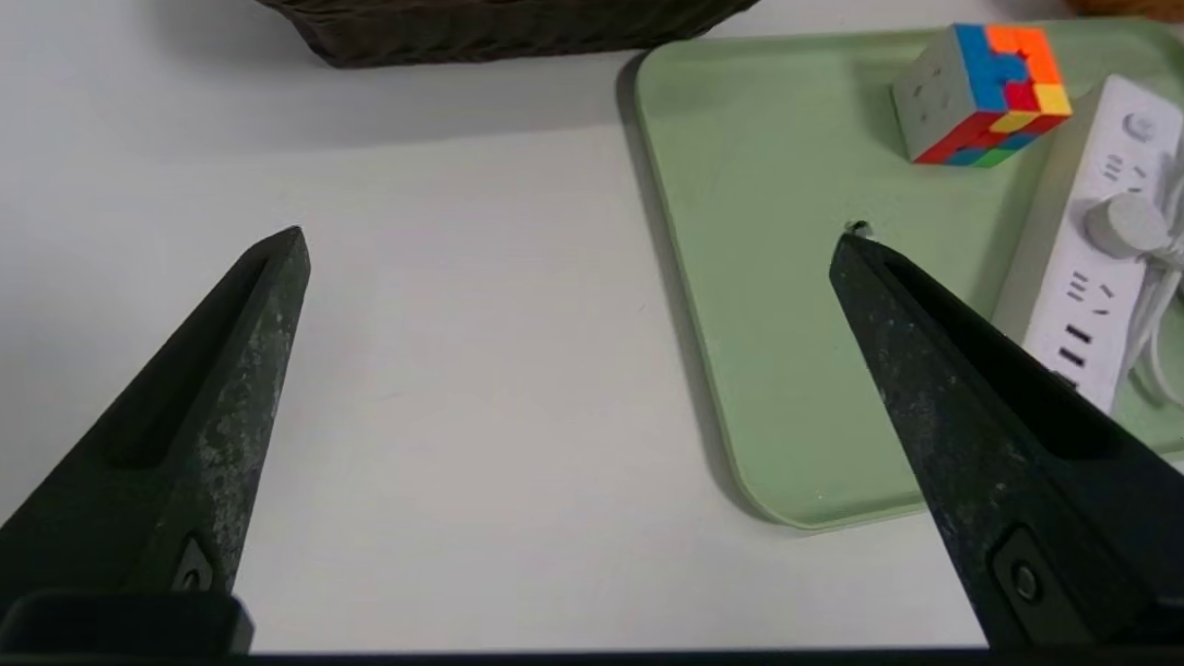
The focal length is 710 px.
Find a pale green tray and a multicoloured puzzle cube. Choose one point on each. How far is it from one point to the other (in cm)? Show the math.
Pale green tray: pixel (766, 113), depth ≈ 41.0 cm
Multicoloured puzzle cube: pixel (980, 91), depth ≈ 36.0 cm
Gap in the image plane ≈ 9.4 cm
Depth gap = 41.0 − 36.0 = 5.0 cm
Total distance = √(gap in the image plane² + depth gap²) = √(9.4² + 5.0²) = 10.6 cm
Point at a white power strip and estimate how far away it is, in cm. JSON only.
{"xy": [1067, 301], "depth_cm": 34.8}
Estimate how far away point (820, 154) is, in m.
0.40
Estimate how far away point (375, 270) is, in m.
0.35
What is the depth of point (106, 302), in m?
0.33
